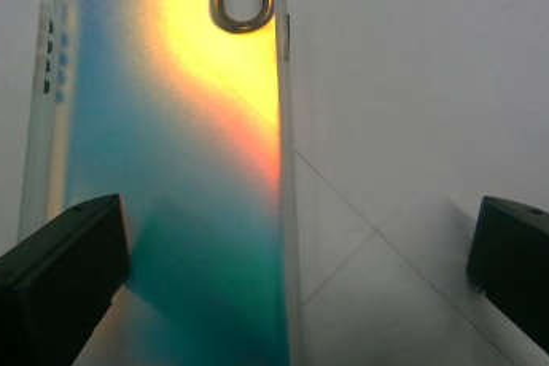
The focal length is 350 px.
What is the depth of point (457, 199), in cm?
9.8
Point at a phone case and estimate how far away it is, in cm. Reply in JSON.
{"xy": [159, 126], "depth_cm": 10.5}
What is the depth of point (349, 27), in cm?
10.9
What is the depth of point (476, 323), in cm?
9.2
